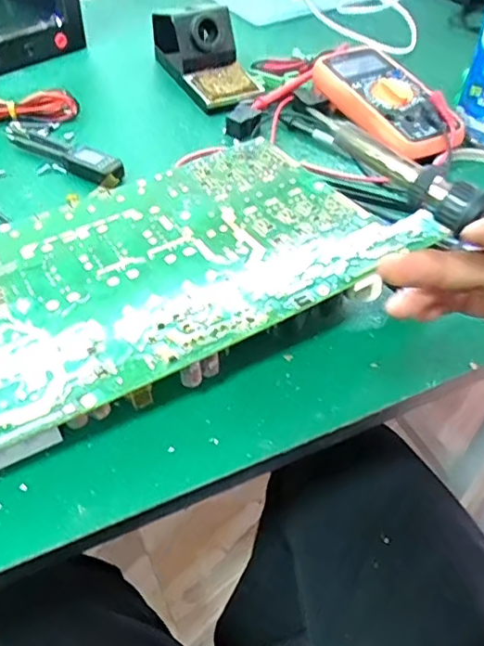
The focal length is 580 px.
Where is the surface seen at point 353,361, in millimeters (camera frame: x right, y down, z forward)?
(76, 26, 394)

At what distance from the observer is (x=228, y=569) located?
3.469 ft

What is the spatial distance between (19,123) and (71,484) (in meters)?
0.43

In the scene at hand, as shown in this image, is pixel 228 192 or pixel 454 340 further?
pixel 228 192

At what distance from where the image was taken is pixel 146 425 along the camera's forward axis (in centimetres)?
35.3

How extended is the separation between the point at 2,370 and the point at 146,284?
105mm

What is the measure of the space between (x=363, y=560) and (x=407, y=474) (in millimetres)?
111

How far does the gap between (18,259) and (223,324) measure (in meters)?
0.16

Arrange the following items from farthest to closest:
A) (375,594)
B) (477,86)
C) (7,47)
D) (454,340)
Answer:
(7,47) > (477,86) > (375,594) > (454,340)

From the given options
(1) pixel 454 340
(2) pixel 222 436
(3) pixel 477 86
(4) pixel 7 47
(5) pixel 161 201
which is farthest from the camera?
(4) pixel 7 47

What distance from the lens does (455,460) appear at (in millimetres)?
1054

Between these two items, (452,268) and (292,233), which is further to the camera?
(292,233)

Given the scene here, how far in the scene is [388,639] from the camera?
1.538ft

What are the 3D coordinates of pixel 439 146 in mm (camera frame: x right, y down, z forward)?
(184, -164, 549)

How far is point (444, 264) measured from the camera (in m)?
0.24

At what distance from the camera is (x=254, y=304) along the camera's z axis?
358 mm

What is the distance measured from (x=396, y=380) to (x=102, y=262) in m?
0.22

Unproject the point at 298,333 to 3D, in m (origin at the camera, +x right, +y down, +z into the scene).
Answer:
(0.039, 0.008, 0.406)

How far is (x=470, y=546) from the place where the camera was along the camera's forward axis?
532 mm

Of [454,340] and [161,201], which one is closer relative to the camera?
[454,340]

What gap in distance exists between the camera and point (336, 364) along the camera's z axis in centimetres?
39.4

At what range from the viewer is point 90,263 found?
0.40 meters

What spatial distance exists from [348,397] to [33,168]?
0.38m
